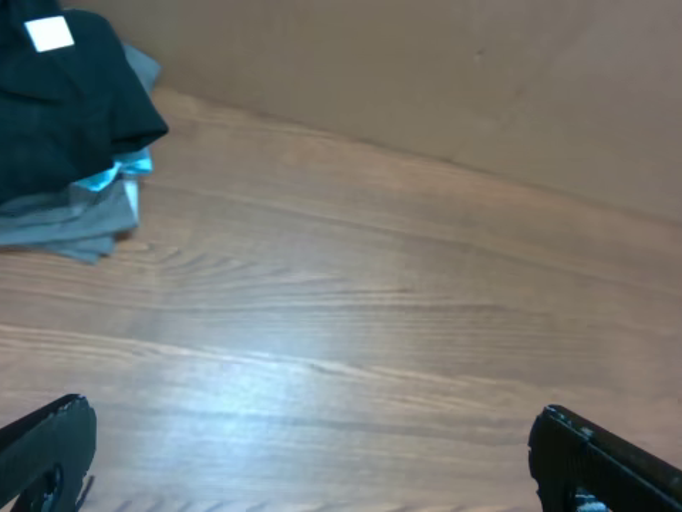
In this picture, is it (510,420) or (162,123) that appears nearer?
(162,123)

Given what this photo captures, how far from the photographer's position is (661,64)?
63.3 centimetres

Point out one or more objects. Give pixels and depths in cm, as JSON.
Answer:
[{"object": "brown back wall", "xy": [500, 98], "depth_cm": 68.6}]

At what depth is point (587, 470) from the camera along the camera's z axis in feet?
0.258

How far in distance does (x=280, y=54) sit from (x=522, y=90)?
346 mm

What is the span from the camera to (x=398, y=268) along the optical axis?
0.698 m

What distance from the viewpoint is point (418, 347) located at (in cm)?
65.4

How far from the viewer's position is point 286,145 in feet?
2.333

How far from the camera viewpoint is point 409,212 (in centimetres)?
74.9

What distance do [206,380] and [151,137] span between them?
28.0 centimetres

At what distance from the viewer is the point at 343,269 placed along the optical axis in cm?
65.9

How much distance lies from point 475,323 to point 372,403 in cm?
21.6

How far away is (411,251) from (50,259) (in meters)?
0.489

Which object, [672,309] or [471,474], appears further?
[672,309]

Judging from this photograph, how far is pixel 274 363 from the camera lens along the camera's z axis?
567 mm

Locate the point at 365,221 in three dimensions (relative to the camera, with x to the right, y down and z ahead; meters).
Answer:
(0.037, -0.053, 0.710)

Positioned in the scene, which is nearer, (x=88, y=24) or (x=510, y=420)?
(x=88, y=24)

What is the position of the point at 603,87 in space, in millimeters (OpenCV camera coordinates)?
(370, -238, 668)
